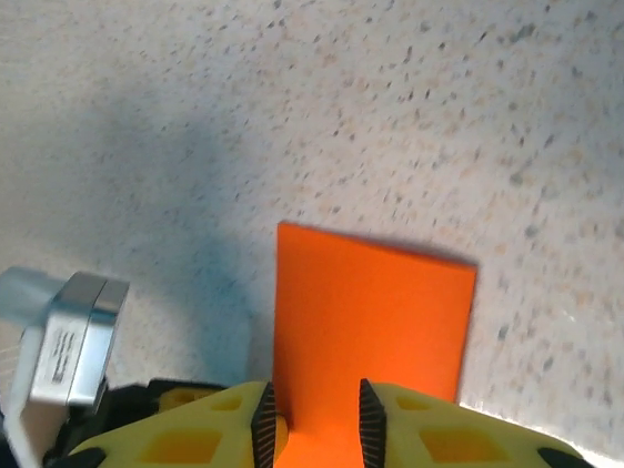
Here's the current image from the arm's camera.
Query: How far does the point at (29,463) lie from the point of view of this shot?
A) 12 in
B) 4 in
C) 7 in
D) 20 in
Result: C
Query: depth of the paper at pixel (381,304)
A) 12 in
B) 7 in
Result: B
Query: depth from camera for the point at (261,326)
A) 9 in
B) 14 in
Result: A
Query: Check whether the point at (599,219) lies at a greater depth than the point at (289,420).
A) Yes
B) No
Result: B
